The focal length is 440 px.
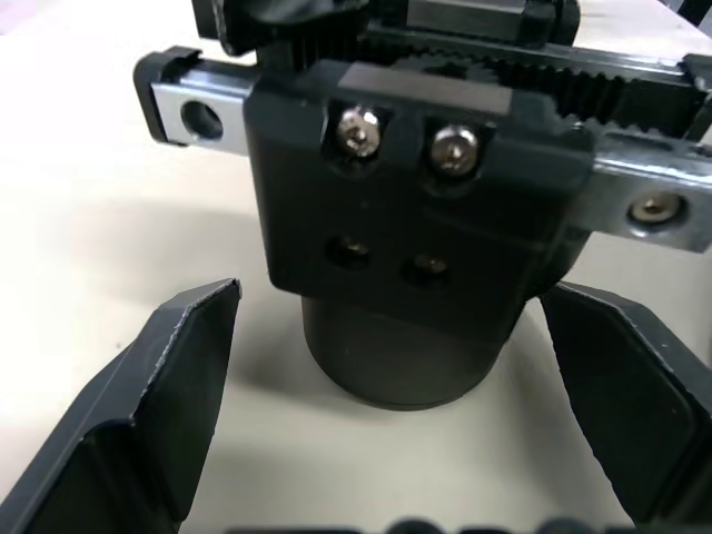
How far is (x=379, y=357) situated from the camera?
84mm

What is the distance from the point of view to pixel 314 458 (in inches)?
3.38

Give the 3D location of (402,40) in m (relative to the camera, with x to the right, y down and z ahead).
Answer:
(0.008, -0.037, 0.071)

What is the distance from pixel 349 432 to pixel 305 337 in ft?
0.080

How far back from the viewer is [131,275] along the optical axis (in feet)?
0.378

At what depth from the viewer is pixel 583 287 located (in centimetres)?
8.9

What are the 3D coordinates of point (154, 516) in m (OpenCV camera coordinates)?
(-0.029, 0.037, 0.063)

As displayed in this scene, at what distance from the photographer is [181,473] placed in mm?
67

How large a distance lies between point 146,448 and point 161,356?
1.3 centimetres

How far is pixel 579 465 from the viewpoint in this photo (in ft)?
0.276

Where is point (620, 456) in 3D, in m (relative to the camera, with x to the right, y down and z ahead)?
(0.043, 0.031, 0.070)

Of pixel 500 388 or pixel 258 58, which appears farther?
pixel 500 388

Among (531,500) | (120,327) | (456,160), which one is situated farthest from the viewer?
(120,327)

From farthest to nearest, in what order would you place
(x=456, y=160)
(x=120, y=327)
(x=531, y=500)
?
(x=120, y=327) > (x=531, y=500) > (x=456, y=160)

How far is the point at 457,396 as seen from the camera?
0.094 metres

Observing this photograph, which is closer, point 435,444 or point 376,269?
point 376,269

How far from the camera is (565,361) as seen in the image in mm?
87

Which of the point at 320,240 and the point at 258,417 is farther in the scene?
the point at 258,417

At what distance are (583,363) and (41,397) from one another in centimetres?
11.0

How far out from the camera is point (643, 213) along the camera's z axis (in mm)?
59

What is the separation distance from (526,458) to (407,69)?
0.246 ft

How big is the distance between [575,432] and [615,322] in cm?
3.0
